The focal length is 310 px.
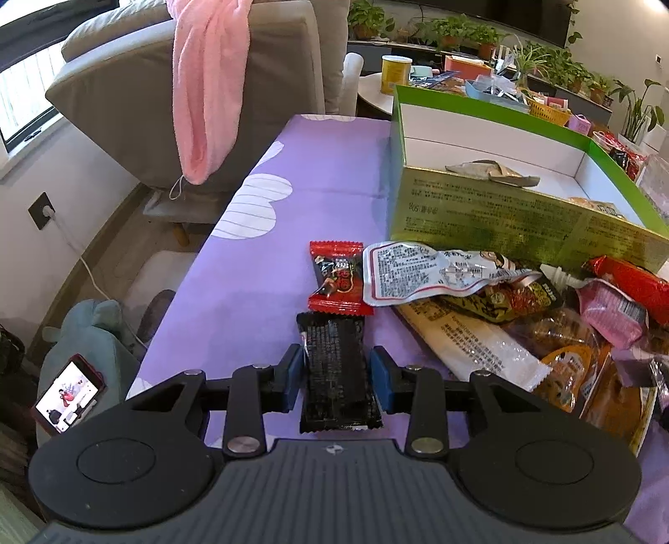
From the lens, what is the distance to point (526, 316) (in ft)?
0.53

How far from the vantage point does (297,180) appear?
278 mm

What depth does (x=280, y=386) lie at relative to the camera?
97 mm

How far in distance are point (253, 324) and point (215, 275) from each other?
5.0 centimetres

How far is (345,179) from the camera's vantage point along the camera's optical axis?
28.0 cm

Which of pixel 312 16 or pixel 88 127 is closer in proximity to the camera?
pixel 312 16

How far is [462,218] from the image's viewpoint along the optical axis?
18.9cm

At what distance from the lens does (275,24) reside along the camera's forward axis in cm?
30.1

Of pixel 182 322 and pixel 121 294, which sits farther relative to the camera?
pixel 121 294

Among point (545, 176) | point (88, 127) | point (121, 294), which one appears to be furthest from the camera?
point (121, 294)

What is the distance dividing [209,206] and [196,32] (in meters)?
0.55

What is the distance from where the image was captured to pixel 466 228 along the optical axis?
0.638 ft

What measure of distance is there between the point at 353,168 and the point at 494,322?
0.20m

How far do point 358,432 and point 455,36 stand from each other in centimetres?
250.1

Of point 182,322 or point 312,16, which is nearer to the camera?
point 182,322

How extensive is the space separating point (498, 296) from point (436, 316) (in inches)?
1.65

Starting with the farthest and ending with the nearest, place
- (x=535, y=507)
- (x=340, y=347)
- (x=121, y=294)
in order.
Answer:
(x=121, y=294), (x=340, y=347), (x=535, y=507)

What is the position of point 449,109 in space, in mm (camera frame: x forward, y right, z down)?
(308, 135, -199)

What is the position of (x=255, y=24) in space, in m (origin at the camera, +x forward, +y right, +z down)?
(0.299, -0.102, -0.337)

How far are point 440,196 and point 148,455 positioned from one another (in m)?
0.19

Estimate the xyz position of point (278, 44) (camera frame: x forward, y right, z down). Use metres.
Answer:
(0.331, -0.074, -0.318)

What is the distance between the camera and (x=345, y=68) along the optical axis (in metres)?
0.70

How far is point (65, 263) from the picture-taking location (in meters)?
0.75
